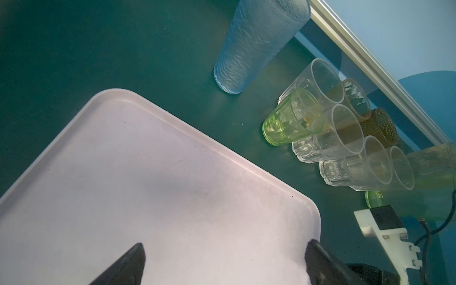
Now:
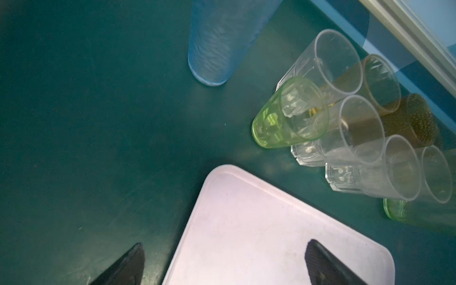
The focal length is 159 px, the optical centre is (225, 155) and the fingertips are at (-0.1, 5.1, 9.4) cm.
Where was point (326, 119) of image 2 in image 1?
[321, 121]
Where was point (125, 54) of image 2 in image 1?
[167, 64]
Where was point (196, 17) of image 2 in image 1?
[231, 39]
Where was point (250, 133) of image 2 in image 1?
[260, 132]
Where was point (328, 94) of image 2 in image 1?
[322, 102]
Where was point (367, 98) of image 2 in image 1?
[348, 108]
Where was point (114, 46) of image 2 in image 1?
[159, 57]
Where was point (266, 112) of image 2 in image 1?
[276, 114]
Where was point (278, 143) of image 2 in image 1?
[283, 139]
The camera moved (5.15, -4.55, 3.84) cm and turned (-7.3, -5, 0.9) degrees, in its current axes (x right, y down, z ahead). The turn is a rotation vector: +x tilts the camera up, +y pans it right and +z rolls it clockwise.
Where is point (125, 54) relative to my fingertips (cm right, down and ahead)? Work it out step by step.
Same point in image 1: (167, 64)
Lens distortion: small
With the camera's turn undone = (167, 64) rotated by (7.3, 5, -0.9) degrees = (176, 39)
Disparity in x = 176 - 125 = 51 px
Pixels from centre = 176 - 225 = -49 px
Depth = (focal length * move right - pixels from centre * move ahead) / disparity = (159 * 5.15 - (-49) * 3.84) / 51 = (818.85 - (-188.16)) / 51 = 1007.01 / 51 = 19.7 cm
Right of the camera ≈ -12.2 cm
Down from the camera ≈ -11.7 cm
Offset = (right, down, depth) - fingertips = (-12.2, -11.7, 19.7) - (-0.1, 5.1, 9.4) = (-12.1, -16.8, 10.3) cm
Between the fingers? no
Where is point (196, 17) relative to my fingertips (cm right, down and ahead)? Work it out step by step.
Same point in image 1: (231, 39)
Lens distortion: small
With the camera's turn undone = (231, 39) rotated by (7.3, 5, -0.9) degrees = (244, 3)
Disparity in x = 244 - 196 = 48 px
Pixels from centre = 244 - 225 = 19 px
Depth = (focal length * move right - pixels from centre * move ahead) / disparity = (159 * 5.15 - 19 * 3.84) / 48 = (818.85 - 72.96) / 48 = 745.89 / 48 = 15.5 cm
Right of the camera ≈ -2.8 cm
Down from the camera ≈ -12.6 cm
Offset = (right, down, depth) - fingertips = (-2.8, -12.6, 15.5) - (-0.1, 5.1, 9.4) = (-2.7, -17.7, 6.1) cm
Between the fingers? no
